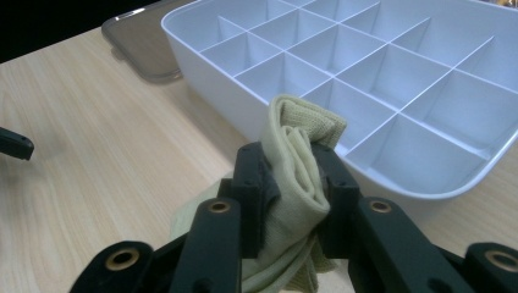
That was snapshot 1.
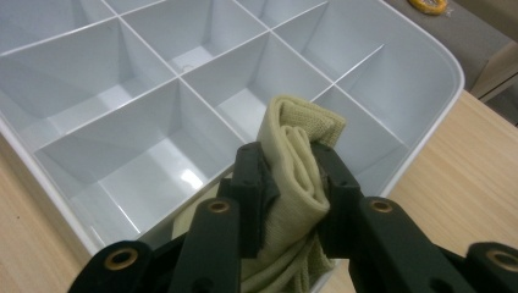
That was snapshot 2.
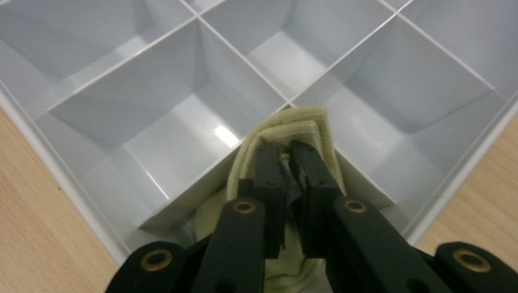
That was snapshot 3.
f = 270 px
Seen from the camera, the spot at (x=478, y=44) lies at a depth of 17.8 cm.
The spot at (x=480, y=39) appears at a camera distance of 17.6 cm.
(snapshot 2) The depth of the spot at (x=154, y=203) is 17.2 cm.
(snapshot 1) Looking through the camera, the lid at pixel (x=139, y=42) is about 39.8 cm away.
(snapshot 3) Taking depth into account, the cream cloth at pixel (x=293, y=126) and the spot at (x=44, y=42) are 14.4 cm apart.
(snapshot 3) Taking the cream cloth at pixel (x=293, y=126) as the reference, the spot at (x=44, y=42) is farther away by 4.7 cm.
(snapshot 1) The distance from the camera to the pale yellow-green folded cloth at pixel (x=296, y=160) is 8.6 cm.
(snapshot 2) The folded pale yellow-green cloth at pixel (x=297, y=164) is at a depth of 8.6 cm.
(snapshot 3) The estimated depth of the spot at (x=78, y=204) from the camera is 7.3 cm.
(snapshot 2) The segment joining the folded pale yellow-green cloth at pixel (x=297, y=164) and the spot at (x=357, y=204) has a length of 2.2 cm.
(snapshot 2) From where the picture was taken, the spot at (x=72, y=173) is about 15.0 cm away.
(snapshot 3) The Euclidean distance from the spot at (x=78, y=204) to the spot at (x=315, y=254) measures 6.7 cm.
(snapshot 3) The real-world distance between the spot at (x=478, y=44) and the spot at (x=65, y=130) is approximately 24.6 cm.
